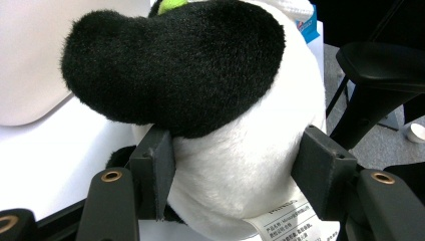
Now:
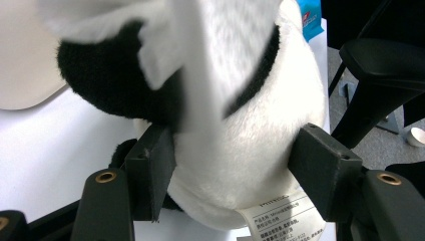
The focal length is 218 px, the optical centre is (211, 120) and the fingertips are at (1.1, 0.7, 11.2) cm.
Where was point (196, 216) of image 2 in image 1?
[200, 227]
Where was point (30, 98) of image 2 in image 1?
[30, 114]
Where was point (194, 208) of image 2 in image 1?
[198, 218]
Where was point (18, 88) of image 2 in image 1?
[19, 106]
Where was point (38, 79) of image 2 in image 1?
[38, 96]
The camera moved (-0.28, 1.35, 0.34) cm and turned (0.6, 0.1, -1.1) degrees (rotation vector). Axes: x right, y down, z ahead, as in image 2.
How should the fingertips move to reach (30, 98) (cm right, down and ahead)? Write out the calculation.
Same point in image 1: (30, 114)
Lens distortion: small
With the camera's turn undone = (30, 114) rotated by (-0.6, -0.1, 1.1) degrees = (30, 113)
Disparity in y = 113 − 98 = 15 px
Pixels from centre = 113 − 120 = -7 px
Depth = (focal length × move down − pixels from centre × move ahead) ÷ disparity = (218 × 1.35 − (-7) × 0.34) ÷ 15 = (294.3 − (-2.38)) ÷ 15 = 296.68 ÷ 15 = 19.8 cm
Right of the camera ≈ -16.7 cm
Down from the camera ≈ -1.9 cm
Offset = (right, down, depth) − fingertips = (-16.7, -1.9, 19.8) − (1.1, 0.7, 11.2) = (-17.8, -2.6, 8.6) cm
Would closing now pinch that exact spot? no
